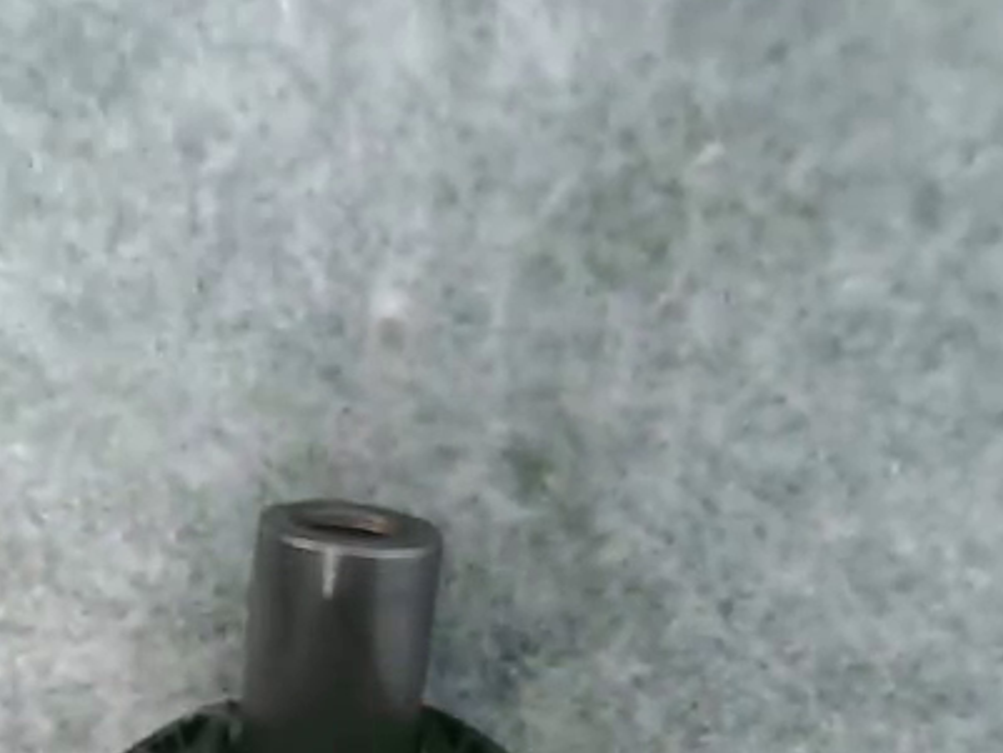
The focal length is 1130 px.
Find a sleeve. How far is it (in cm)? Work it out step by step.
Position in the image: (341, 636)
Opposite edges: (244, 680), (420, 702)
Size in pixels = sqrt((420 - 244)^2 + (702 - 680)^2) = 177 px
Actual size ≈ 1.8 cm
Depth = focal length * actual size / size in pixels = 1130 * 1.8 / 177 = 11.5 cm
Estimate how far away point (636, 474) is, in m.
0.124
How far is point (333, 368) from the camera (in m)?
0.121
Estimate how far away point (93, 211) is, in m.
0.118
